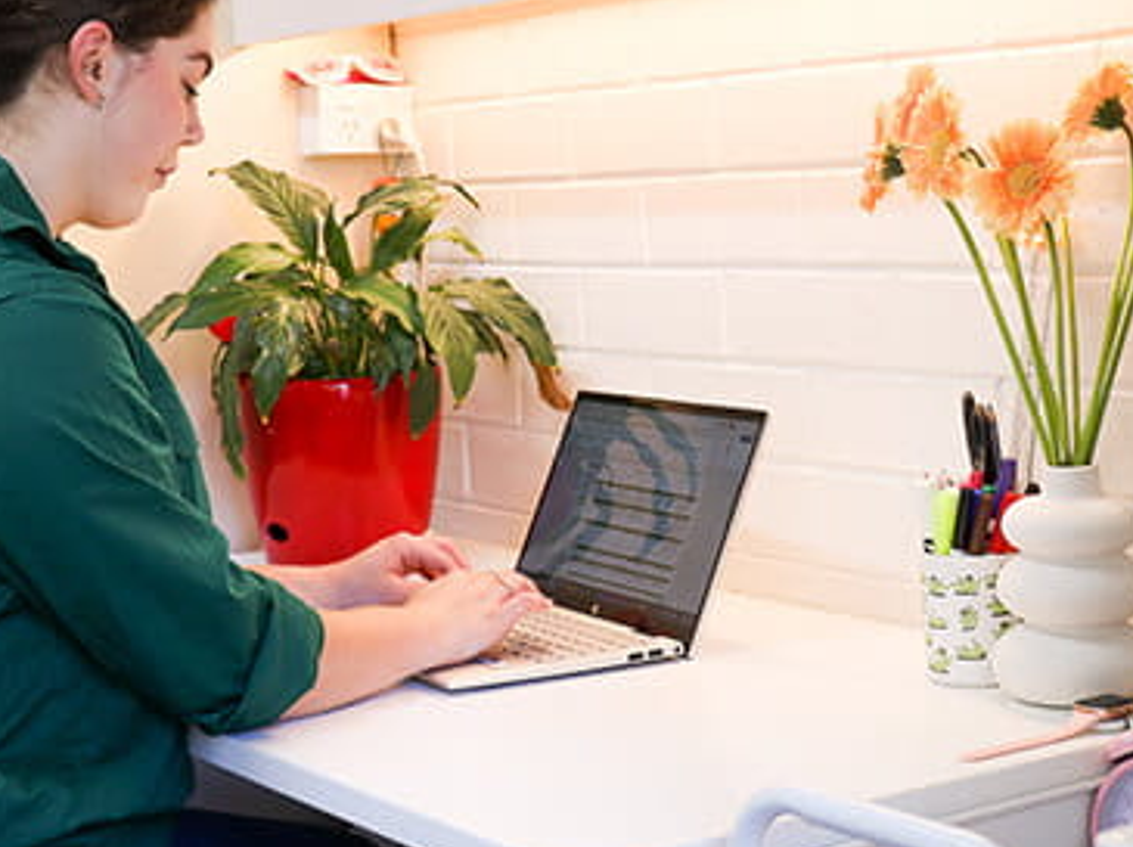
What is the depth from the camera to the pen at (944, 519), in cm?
184.2
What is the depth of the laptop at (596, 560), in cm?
207.0
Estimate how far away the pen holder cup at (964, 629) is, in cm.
181.3
